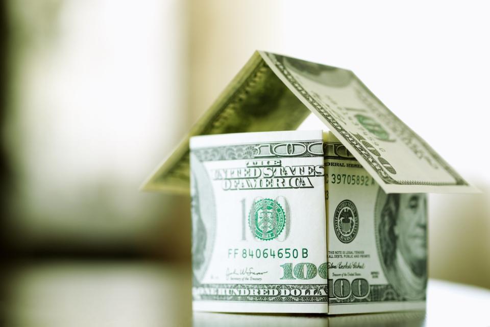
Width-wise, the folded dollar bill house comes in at 10 centimeters.
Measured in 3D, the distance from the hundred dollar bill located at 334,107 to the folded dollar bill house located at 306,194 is 4 centimeters.
